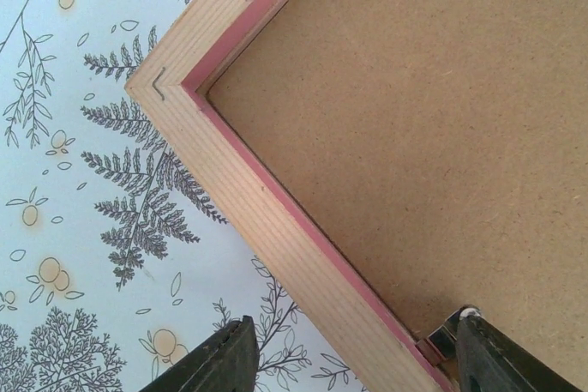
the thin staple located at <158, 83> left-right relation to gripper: Left
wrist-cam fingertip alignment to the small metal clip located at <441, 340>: 2.3 cm to the right, 0.3 cm down
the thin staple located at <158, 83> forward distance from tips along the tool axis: 4.6 cm
